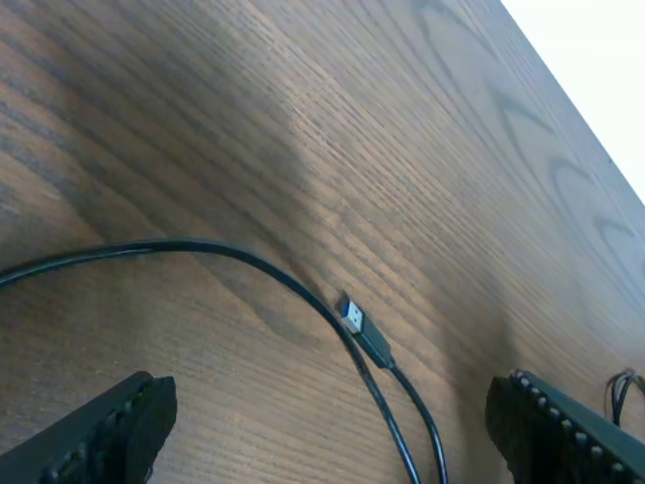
Quick check: how far is the plug at [356, 320] from pixel [63, 445]? Give it in inches. Answer: 6.5
Quick check: how far is pixel [237, 194] from pixel [313, 30]? Give it in inches. Answer: 4.3
Quick check: how far is pixel [613, 184] from pixel [359, 420]? Give it in inches. Answer: 17.6
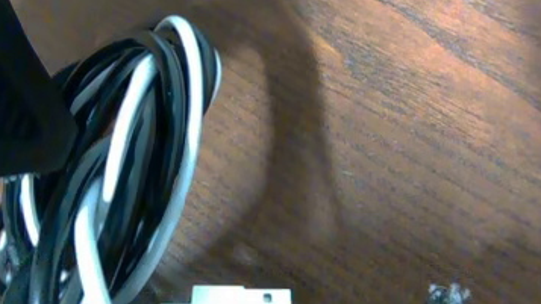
Quick check: how far is pixel [38, 179] from pixel [290, 294]? Give it in inches. Answer: 3.0
Quick check: how far is pixel [540, 44] from pixel [484, 71]? Give it in inches. Answer: 0.6
Quick check: how far is pixel [118, 217] from pixel [322, 138]? Give it in inches. Answer: 2.3
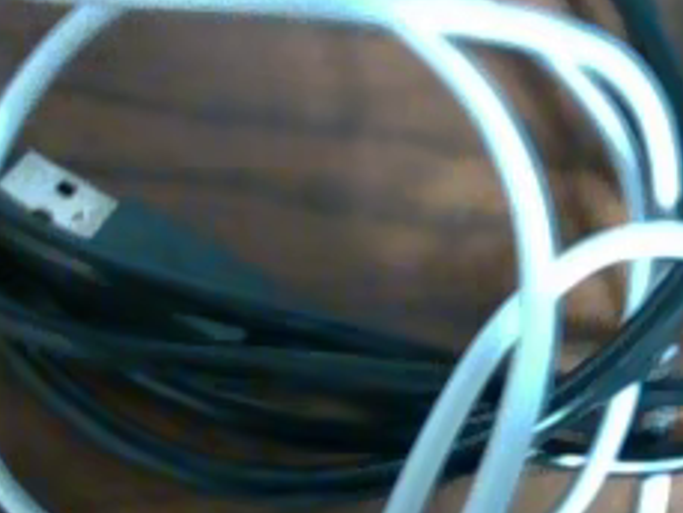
Quick check: how far is pixel [639, 290] from the flat metal plug at [64, 204]? Give it in inches. Answer: 3.1
Quick check: how far is pixel [344, 317] from pixel [93, 425]? Give it in inches. Answer: 1.4
Quick check: how far is pixel [410, 135] from pixel [487, 1]? Give it in inches. Answer: 1.0
